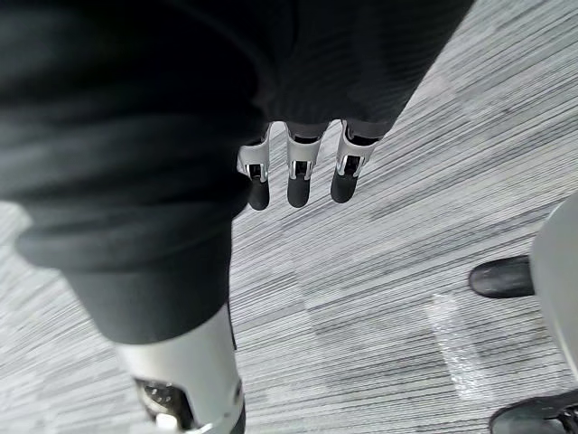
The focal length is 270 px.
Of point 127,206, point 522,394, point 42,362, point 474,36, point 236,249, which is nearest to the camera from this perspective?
point 127,206

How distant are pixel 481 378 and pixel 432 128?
19.61 inches

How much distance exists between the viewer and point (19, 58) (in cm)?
3.9

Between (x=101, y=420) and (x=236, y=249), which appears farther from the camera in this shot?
(x=101, y=420)

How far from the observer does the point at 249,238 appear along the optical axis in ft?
2.610

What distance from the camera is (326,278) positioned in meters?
0.663

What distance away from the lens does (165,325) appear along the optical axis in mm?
61

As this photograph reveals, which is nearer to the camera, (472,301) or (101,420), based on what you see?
(472,301)

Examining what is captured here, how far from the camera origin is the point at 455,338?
52.3 centimetres

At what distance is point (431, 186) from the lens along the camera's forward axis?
0.575 meters

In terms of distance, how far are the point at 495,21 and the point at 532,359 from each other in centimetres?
66.0

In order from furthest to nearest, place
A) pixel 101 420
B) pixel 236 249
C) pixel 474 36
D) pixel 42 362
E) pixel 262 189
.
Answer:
pixel 42 362
pixel 101 420
pixel 236 249
pixel 474 36
pixel 262 189

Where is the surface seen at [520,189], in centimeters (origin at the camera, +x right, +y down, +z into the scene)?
(43.8, -7.1, 50.0)

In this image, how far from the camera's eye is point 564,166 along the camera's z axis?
0.472 m

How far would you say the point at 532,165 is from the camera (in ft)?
1.628

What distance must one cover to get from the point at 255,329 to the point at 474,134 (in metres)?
0.684

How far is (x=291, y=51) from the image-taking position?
0.061 metres

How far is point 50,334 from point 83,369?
0.364 meters

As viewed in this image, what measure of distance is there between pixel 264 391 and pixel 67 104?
79.7 centimetres

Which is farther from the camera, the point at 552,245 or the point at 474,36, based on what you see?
the point at 474,36

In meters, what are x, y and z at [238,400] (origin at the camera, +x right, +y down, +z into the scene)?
(-0.013, 0.052, 0.083)

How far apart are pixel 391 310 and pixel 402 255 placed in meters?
0.120

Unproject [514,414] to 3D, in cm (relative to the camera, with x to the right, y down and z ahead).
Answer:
(39.5, 31.8, 45.6)
